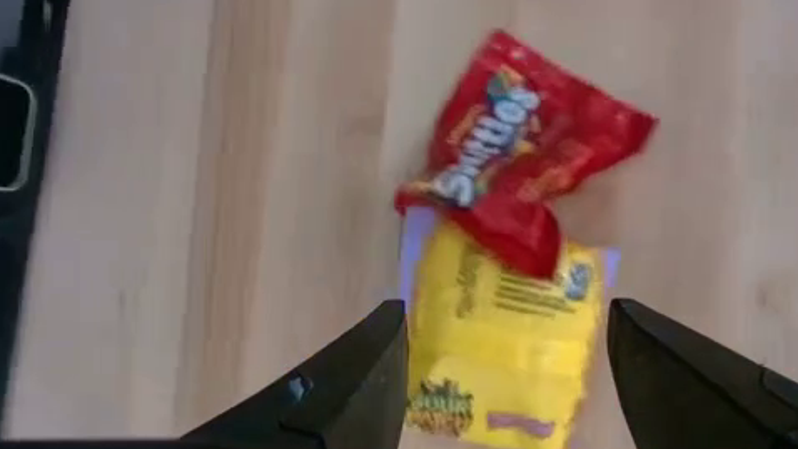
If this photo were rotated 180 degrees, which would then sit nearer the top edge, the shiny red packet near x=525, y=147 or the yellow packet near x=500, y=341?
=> the yellow packet
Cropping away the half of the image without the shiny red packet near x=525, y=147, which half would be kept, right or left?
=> right
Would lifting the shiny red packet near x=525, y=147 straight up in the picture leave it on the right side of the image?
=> yes
